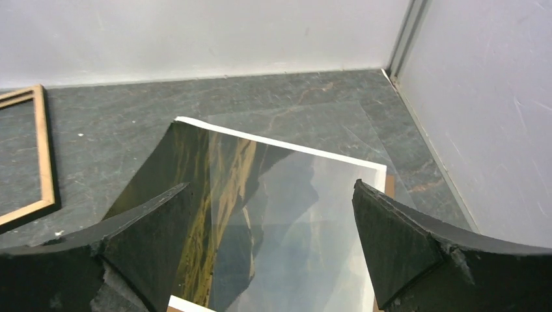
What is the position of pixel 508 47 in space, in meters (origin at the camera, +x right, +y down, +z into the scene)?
(0.312, -0.146, 0.371)

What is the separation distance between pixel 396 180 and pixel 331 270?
187mm

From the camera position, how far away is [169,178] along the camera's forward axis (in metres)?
0.460

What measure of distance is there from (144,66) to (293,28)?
1.114ft

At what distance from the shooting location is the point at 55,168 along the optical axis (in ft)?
1.570

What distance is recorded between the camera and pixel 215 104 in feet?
1.888

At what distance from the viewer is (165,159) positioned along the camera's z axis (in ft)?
1.590

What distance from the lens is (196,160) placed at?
0.482 meters

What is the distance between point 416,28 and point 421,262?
62.7cm

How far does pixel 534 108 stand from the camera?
340mm

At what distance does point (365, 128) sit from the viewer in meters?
0.528

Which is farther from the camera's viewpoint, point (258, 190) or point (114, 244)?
point (258, 190)

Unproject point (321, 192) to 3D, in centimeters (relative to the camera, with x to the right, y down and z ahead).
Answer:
(7.4, 5.6, 44.0)

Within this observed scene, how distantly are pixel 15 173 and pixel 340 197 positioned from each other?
544mm

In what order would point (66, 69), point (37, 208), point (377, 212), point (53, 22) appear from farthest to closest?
1. point (66, 69)
2. point (53, 22)
3. point (37, 208)
4. point (377, 212)

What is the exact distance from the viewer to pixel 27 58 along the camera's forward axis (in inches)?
23.29

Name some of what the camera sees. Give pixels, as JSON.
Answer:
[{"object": "clear sheet", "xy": [326, 124]}]

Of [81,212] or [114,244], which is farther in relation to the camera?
[81,212]
